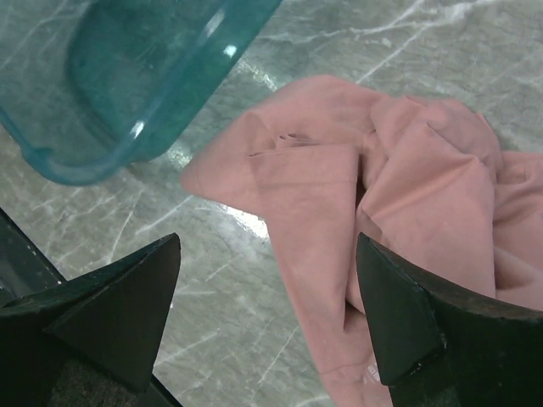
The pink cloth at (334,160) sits 23.0 centimeters from the camera.
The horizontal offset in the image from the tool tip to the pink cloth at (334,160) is 4.4 centimeters to the right.
